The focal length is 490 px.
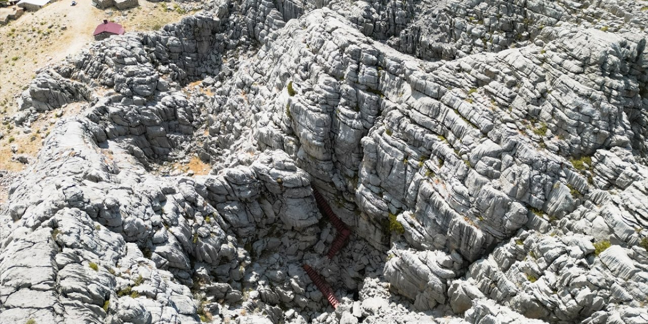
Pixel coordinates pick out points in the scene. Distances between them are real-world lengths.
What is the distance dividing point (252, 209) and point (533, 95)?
69.7 ft

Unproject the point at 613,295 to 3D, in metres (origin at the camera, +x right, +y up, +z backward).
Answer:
(15.02, -6.91, -25.19)

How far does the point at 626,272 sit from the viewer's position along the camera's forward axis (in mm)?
25141

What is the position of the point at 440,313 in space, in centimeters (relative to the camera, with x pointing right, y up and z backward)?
(778, -1011, -3241)

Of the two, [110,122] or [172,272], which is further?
[110,122]

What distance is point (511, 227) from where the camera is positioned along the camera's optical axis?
2966 cm

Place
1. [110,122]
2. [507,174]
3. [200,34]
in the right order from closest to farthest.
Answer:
[507,174] → [110,122] → [200,34]

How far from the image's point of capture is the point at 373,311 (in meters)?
35.1

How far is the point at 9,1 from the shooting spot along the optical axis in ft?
200

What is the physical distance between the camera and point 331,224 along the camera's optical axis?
1554 inches

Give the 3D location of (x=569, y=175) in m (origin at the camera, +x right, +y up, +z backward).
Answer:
(14.54, -0.82, -28.77)

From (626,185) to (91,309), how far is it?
96.5 ft

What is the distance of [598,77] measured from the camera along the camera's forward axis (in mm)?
29594

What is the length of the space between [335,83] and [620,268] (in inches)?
845

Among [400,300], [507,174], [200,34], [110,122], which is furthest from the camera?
[200,34]

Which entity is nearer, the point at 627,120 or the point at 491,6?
the point at 627,120

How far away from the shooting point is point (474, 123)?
31188mm

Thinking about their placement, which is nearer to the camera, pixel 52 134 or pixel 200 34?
pixel 52 134

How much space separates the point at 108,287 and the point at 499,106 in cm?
2557

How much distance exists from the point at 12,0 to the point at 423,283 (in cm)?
6094

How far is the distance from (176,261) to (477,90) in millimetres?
22710

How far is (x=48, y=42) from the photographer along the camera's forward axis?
2048 inches

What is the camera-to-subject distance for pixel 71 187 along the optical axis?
1193 inches
